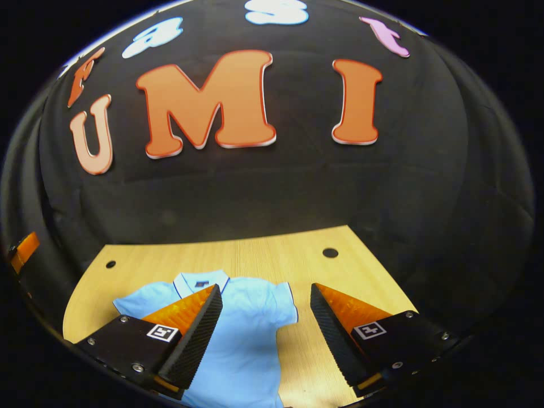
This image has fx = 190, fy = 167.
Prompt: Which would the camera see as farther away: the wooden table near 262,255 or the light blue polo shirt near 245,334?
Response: The wooden table

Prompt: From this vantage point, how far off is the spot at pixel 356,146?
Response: Around 456 millimeters

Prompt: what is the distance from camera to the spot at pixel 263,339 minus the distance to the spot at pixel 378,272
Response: Around -148 millimeters

